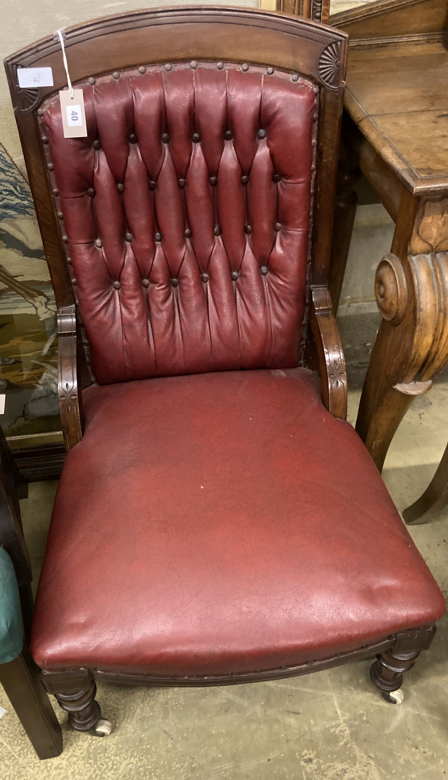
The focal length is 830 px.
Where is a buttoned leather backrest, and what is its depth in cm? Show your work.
Pixel: (188, 217)
Edge pixels: (183, 371), (195, 62)
Size in pixels = √((195 − 183)² + (371 − 62)²) = 309 px
Physical size ≈ 49.0 cm
Depth = focal length × physical size / size in pixels = 830 × 49.0 / 309 = 131.6 cm
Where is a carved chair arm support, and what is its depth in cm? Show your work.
Pixel: (68, 377)
Edge pixels: (67, 306), (70, 448)
Size in pixels = √((70 − 67)² + (448 − 306)²) = 142 px
Physical size ≈ 22.7 cm
Depth = focal length × physical size / size in pixels = 830 × 22.7 / 142 = 132.7 cm
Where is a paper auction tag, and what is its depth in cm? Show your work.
Pixel: (73, 114)
Edge pixels: (68, 90), (76, 137)
Size in pixels = √((76 − 68)² + (137 − 90)²) = 48 px
Physical size ≈ 7.0 cm
Depth = focal length × physical size / size in pixels = 830 × 7.0 / 48 = 121.0 cm
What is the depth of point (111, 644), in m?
1.102
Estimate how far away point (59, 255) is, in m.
1.322
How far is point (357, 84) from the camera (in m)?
1.346
